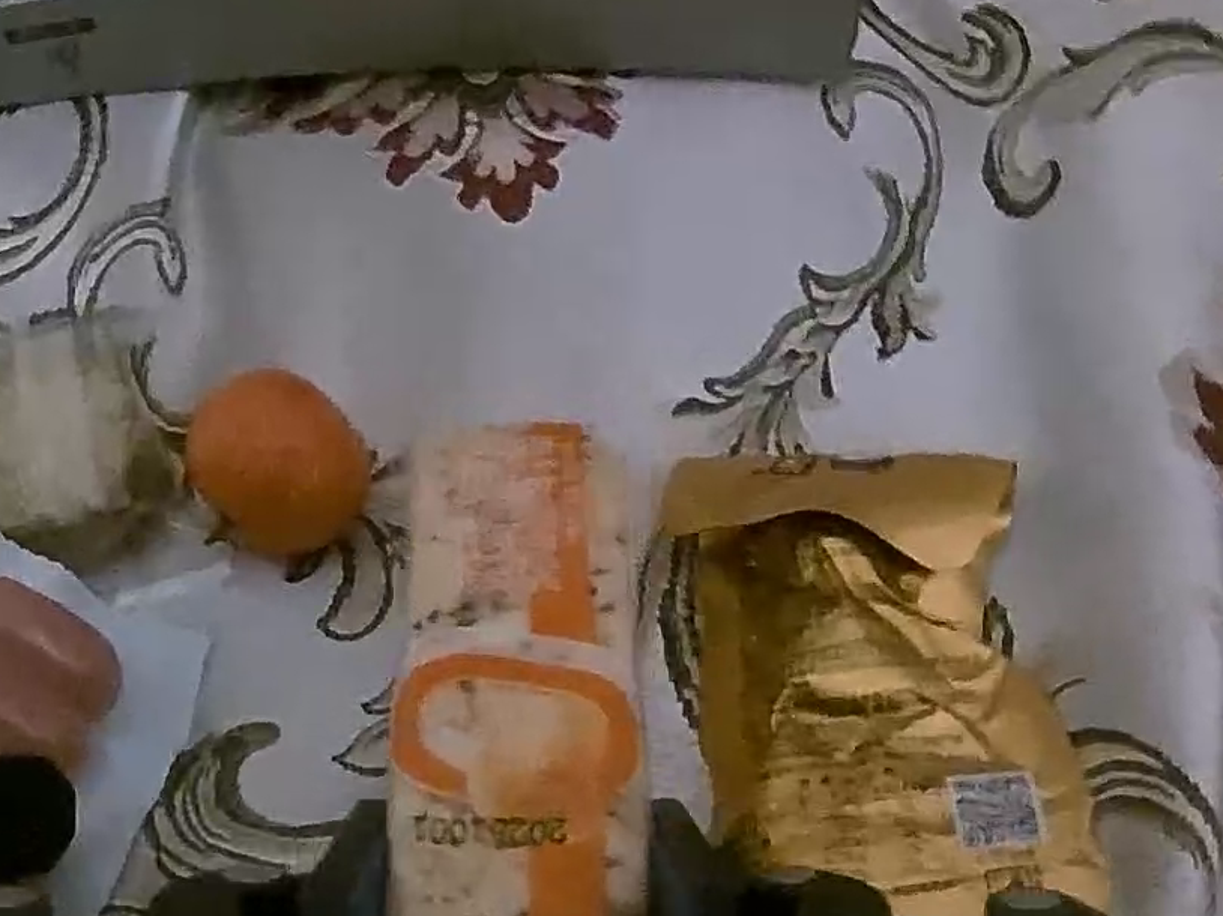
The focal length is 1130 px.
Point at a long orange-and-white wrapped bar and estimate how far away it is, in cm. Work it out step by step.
Position in the image: (517, 727)
Edge pixels: (392, 777), (645, 777)
Size in pixels = 645 - 392 = 253 px
Actual size ~ 3.0 cm
Distance = focal length * actual size / size in pixels = 1130 * 3.0 / 253 = 13.4 cm
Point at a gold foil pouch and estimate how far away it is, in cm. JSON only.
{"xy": [867, 680], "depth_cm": 16.7}
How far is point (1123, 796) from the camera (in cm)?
14.3
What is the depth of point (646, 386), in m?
0.230
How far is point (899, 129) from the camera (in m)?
0.244
